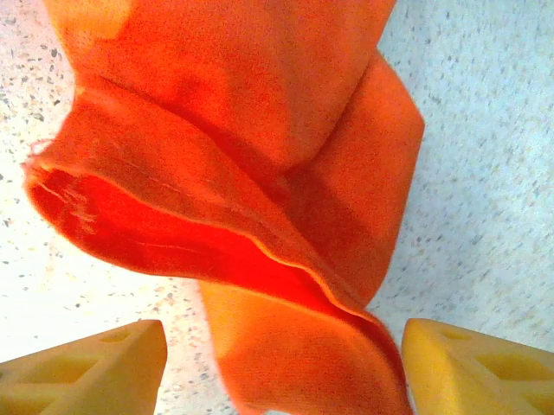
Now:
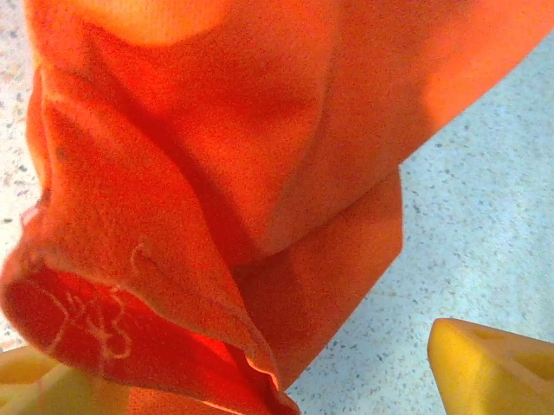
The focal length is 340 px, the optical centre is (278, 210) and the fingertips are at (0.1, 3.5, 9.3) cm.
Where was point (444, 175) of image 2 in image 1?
[448, 63]
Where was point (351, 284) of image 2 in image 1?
[393, 166]
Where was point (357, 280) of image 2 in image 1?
[399, 163]
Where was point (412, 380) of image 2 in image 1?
[524, 255]
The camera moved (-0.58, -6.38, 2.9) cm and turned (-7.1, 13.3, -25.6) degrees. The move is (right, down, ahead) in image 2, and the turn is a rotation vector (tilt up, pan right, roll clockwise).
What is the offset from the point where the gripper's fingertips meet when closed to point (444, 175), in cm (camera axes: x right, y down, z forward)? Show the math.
Same point in image 1: (448, 63)
Lens distortion: small
With the camera's turn undone = (448, 63) rotated by (7.1, -13.3, 25.6) degrees = (417, 98)
Parallax in y = 98 − 175 = -77 px
Pixels from centre = 98 − 210 = -112 px
Depth = (focal length × move down − pixels from centre × move ahead) ÷ parallax = (340 × (-6.38) − (-112) × 2.9) ÷ (-77) = (-2169.2 − (-324.8)) ÷ (-77) = -1844.4 ÷ (-77) = 24.0 cm
Right of the camera = (x − centre x) × depth ÷ focal length = (444 − 278) × 24.0 ÷ 340 = 11.7 cm
Down from the camera = (y − centre y) × depth ÷ focal length = (175 − 210) × 24.0 ÷ 340 = -2.5 cm
Offset = (right, down, depth) − fingertips = (11.7, -2.5, 24.0) − (0.1, 3.5, 9.3) = (11.6, -6.0, 14.7) cm
Between the fingers? no
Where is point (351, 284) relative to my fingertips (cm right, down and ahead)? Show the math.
Same point in image 1: (393, 166)
Lens distortion: small
With the camera's turn undone = (393, 166) rotated by (7.1, -13.3, 25.6) degrees = (330, 163)
Parallax in y = 163 − 284 = -121 px
Pixels from centre = 163 − 210 = -47 px
Depth = (focal length × move down − pixels from centre × move ahead) ÷ parallax = (340 × (-6.38) − (-47) × 2.9) ÷ (-121) = (-2169.2 − (-136.3)) ÷ (-121) = -2032.9 ÷ (-121) = 16.8 cm
Right of the camera = (x − centre x) × depth ÷ focal length = (351 − 278) × 16.8 ÷ 340 = 3.6 cm
Down from the camera = (y − centre y) × depth ÷ focal length = (284 − 210) × 16.8 ÷ 340 = 3.7 cm
Offset = (right, down, depth) − fingertips = (3.6, 3.7, 16.8) − (0.1, 3.5, 9.3) = (3.5, 0.2, 7.5) cm
Between the fingers? no
